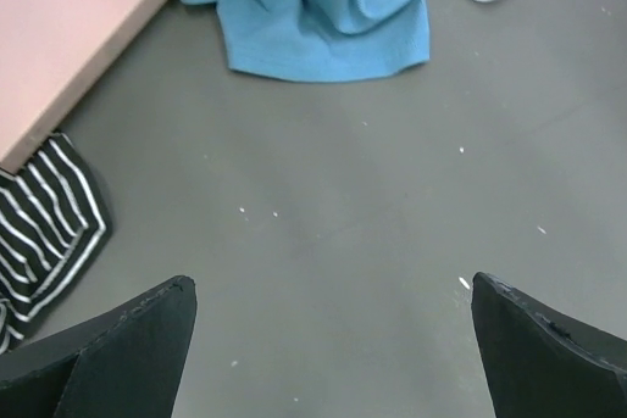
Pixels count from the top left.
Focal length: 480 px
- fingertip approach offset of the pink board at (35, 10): 0.22 metres
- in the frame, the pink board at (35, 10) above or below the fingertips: above
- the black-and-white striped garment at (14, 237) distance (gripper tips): 0.21 metres
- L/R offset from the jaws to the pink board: left by 0.19 metres
